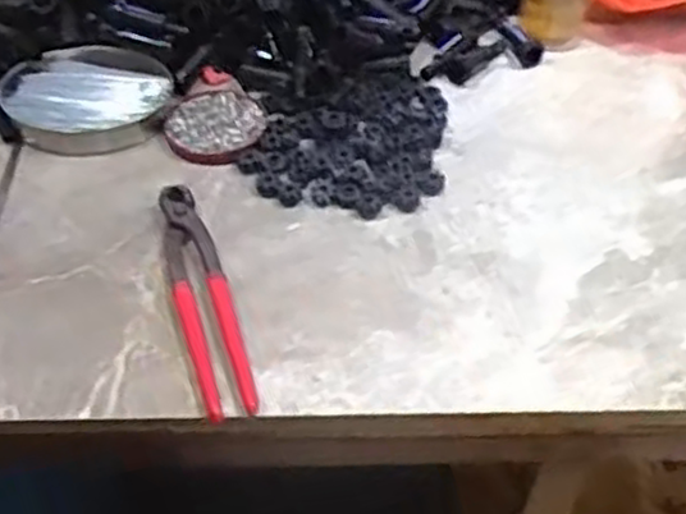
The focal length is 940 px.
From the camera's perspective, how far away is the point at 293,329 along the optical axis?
0.620 meters

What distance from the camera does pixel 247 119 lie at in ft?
2.487

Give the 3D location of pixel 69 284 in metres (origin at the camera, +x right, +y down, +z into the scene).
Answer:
(-0.187, 0.019, 0.643)

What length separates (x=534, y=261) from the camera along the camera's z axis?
668 mm

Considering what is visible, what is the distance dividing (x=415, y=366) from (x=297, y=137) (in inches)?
9.09

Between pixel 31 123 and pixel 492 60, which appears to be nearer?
pixel 31 123

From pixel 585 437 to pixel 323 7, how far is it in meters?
0.417

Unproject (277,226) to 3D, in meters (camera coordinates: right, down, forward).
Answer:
(-0.048, -0.022, 0.687)

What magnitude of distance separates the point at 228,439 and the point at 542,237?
268 mm

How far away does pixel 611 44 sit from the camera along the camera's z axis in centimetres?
85.5

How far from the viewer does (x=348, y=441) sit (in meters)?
0.595

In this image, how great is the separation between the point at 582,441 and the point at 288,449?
0.616 ft

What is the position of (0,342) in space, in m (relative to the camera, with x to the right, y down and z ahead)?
(-0.219, 0.055, 0.603)

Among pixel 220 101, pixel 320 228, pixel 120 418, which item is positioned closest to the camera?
pixel 120 418

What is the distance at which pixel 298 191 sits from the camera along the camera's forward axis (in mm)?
707

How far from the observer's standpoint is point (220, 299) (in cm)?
62.6

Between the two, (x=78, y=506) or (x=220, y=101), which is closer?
(x=78, y=506)

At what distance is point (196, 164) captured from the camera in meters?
0.726

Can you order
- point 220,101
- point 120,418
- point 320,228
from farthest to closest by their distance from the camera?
point 220,101 → point 320,228 → point 120,418

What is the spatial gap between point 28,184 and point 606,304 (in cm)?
42.9

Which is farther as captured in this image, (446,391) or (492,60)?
(492,60)

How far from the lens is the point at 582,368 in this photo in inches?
23.81

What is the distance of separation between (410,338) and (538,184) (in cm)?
18.4
